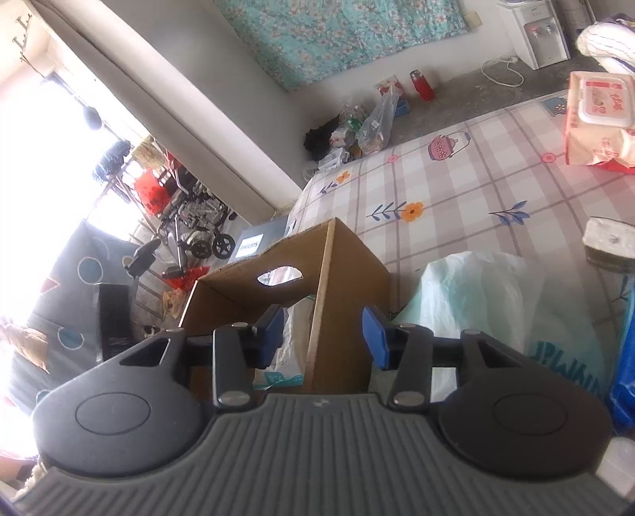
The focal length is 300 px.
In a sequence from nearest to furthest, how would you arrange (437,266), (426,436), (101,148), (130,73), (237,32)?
1. (426,436)
2. (437,266)
3. (130,73)
4. (237,32)
5. (101,148)

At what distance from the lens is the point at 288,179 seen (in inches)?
65.31

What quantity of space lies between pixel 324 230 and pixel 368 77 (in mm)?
1579

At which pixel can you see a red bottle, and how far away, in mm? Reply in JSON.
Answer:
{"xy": [422, 85], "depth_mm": 1405}

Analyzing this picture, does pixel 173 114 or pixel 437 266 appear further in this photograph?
pixel 173 114

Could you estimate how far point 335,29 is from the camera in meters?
1.33

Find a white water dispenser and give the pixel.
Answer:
(535,31)

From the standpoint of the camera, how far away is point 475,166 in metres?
0.37

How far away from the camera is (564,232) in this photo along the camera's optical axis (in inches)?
9.28

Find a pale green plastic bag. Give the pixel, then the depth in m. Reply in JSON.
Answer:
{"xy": [476, 293], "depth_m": 0.187}

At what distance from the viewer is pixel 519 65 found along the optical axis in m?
1.09

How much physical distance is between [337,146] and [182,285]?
147.2 cm

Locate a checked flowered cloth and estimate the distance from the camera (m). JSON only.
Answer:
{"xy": [476, 190], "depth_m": 0.351}

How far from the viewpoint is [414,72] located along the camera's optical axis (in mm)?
1387

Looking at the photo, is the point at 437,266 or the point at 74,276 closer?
the point at 437,266

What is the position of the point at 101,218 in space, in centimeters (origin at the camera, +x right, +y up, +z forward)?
(-191.8, 22.7, 205.4)

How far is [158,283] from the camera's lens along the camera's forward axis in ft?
7.16

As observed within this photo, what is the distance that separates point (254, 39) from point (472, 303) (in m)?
1.90

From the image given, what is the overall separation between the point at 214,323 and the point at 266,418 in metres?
0.45

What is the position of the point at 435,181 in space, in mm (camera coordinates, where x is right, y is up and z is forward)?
(171, 94, 412)

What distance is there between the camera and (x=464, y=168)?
0.39m
